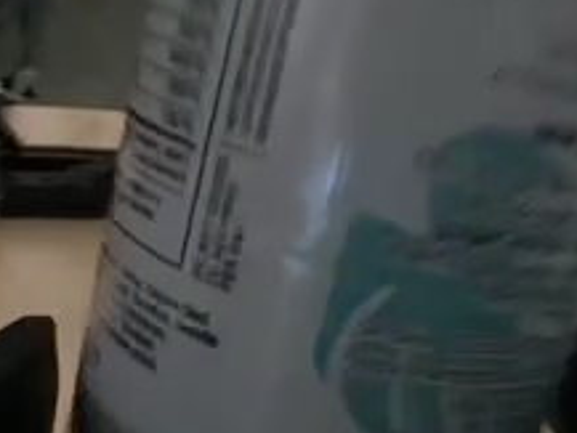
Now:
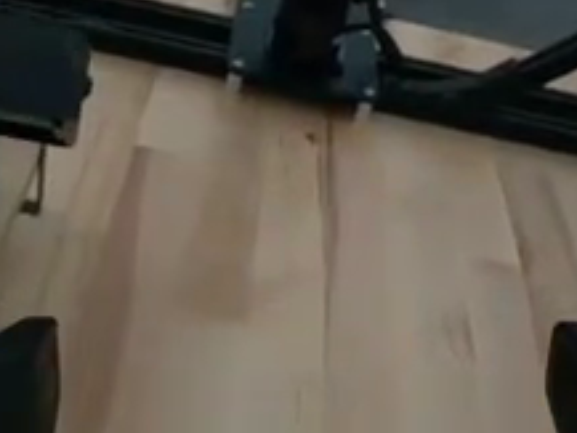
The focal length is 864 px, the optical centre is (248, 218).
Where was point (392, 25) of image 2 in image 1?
[14, 112]
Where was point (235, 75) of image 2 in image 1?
out of view
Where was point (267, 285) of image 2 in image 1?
out of view
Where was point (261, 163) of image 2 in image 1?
out of view
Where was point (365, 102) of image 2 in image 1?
out of view
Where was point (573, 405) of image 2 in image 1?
on the gripper
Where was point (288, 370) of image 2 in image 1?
out of view
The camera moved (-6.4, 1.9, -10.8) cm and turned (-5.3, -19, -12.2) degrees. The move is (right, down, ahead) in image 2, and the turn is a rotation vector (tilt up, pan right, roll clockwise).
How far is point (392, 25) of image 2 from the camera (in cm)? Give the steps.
In image 1: (14, 112)
Lens distortion: small
Corrected for the turn = (14, 112) rotated by (5.3, 19, 12.2) degrees = (338, 17)
Disparity in x = 338 − 392 = -54 px
Pixels from centre = 338 − 248 = 90 px
Depth = (focal length × move right − pixels from centre × move ahead) ÷ disparity = (864 × (-6.4) − 90 × (-10.8)) ÷ (-54) = (-5529.6 − (-972)) ÷ (-54) = -4557.6 ÷ (-54) = 84.4 cm
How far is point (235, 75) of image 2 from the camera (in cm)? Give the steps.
In image 1: out of view, so can't triangulate
Depth by eye ≈ 69.1 cm
